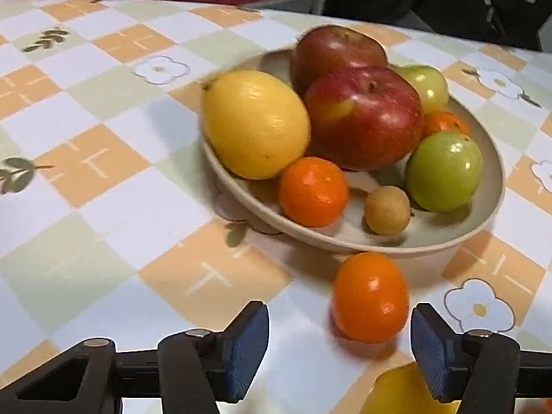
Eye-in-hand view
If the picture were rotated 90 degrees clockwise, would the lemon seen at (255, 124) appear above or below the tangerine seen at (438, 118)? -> above
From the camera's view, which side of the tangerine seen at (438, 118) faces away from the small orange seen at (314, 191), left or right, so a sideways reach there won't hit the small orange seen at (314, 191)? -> right
